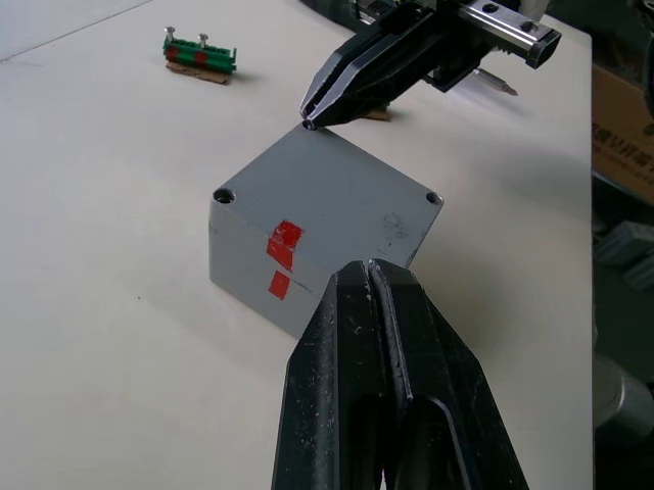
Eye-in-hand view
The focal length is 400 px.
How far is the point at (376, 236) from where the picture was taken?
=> 0.156 metres
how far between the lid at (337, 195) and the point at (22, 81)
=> 0.218 metres
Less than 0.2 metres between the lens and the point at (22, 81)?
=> No
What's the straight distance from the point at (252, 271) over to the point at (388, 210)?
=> 0.062 metres
